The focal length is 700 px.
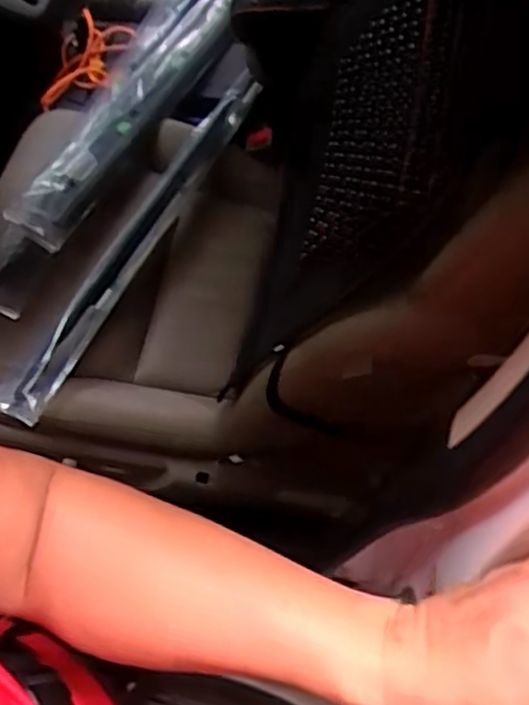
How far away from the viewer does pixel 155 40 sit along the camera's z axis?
103.4 cm

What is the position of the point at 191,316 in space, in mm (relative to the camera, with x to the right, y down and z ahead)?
(-98, -49, 943)

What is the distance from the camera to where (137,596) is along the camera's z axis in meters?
0.38

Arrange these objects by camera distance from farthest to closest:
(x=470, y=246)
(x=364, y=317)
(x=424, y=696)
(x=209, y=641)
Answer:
(x=364, y=317) > (x=470, y=246) > (x=209, y=641) > (x=424, y=696)

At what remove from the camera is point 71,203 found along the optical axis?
903 millimetres

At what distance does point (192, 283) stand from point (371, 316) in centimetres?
46.3

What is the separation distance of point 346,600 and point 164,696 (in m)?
1.12

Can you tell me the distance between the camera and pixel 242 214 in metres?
1.02

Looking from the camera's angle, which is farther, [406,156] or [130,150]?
[130,150]

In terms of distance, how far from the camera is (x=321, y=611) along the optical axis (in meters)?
0.36

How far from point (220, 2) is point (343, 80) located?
0.39 m

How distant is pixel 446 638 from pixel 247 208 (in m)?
0.78

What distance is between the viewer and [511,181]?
17.80 inches

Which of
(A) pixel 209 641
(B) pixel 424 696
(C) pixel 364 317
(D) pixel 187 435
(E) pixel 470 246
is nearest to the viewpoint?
(B) pixel 424 696

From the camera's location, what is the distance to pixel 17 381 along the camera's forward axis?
33.24 inches

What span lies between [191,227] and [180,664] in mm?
691

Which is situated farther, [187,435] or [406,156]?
[187,435]

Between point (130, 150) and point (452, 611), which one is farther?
point (130, 150)

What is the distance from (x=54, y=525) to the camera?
0.39 metres

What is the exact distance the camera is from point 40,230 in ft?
2.90

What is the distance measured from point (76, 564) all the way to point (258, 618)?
10.4cm

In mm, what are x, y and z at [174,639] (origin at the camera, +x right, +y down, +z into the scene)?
(-47, 152, 375)

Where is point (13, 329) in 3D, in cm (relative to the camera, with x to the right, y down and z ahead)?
(-30.6, -2.9, 86.3)
